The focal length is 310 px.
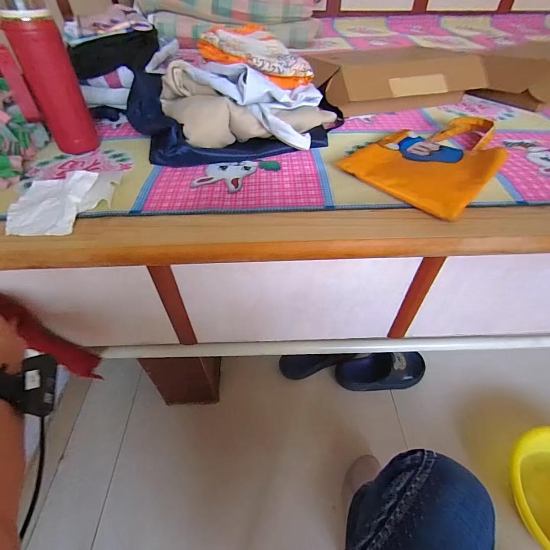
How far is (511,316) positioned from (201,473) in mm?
805

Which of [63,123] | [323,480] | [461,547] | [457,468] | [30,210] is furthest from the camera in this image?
[323,480]

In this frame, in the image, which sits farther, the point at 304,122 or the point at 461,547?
the point at 304,122

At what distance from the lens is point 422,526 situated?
0.37 meters

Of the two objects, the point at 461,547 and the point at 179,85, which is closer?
the point at 461,547

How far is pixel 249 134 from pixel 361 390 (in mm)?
799

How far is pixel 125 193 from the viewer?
496 millimetres

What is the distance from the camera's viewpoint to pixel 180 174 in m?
0.54

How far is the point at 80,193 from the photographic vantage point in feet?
1.57

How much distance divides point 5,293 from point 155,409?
21.61 inches

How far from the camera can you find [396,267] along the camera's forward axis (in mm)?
494

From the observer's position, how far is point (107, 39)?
715 millimetres

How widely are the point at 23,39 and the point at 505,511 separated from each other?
1.42 meters

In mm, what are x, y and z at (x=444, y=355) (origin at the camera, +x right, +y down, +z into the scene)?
(542, 257, 986)

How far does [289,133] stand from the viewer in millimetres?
543

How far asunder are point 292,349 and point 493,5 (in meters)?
2.22

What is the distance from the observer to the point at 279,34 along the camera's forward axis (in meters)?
1.29

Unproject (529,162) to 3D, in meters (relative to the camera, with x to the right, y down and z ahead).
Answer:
(0.458, -0.203, 0.554)

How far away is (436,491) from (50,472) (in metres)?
0.94

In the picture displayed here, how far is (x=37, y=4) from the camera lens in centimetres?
48.6

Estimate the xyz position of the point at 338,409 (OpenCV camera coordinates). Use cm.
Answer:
(18.5, 39.0, 89.7)

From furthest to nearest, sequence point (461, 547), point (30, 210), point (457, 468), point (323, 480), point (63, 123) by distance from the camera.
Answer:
point (323, 480), point (63, 123), point (30, 210), point (457, 468), point (461, 547)

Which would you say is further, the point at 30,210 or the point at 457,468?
the point at 30,210
